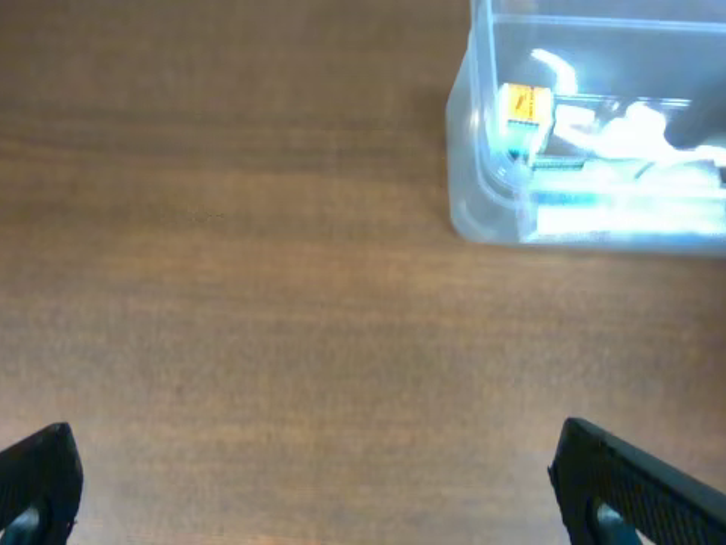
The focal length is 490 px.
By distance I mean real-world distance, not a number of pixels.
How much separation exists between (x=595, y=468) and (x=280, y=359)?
22.3 cm

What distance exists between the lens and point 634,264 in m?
0.333

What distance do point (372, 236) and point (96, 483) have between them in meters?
0.215

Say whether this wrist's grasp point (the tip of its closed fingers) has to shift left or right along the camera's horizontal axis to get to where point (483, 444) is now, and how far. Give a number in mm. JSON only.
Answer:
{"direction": "right", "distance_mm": 77}

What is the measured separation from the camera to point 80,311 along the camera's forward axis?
0.283 m

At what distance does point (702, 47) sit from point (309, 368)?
31.0 cm

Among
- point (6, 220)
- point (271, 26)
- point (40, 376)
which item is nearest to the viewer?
point (40, 376)

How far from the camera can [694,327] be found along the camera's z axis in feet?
1.067

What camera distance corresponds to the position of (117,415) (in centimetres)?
26.9

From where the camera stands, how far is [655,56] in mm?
323

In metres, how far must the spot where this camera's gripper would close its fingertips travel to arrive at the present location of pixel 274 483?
0.197

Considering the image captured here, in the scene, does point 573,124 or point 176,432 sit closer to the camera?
point 176,432

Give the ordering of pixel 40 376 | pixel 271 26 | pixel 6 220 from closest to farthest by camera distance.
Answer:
pixel 40 376 → pixel 6 220 → pixel 271 26

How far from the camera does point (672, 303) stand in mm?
328

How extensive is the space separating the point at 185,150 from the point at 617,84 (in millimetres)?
298

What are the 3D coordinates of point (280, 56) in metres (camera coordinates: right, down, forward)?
(-0.060, -0.156, 0.351)

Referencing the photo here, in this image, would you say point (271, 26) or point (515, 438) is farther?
point (271, 26)

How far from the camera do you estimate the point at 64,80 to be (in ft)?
1.071

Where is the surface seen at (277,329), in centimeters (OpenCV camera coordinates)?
(-5.2, 3.4, 29.4)

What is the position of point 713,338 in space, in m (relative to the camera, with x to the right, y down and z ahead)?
(0.219, 0.041, 0.325)

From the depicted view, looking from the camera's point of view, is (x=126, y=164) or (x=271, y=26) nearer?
(x=126, y=164)

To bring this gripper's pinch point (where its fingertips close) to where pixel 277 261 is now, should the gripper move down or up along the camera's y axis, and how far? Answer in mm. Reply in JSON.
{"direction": "up", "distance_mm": 41}

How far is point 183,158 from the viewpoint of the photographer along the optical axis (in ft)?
1.048

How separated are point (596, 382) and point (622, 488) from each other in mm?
252

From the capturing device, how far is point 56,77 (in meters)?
0.326

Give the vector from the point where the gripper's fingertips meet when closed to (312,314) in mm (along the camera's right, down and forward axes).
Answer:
(-23, -9, 204)

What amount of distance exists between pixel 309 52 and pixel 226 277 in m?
0.179
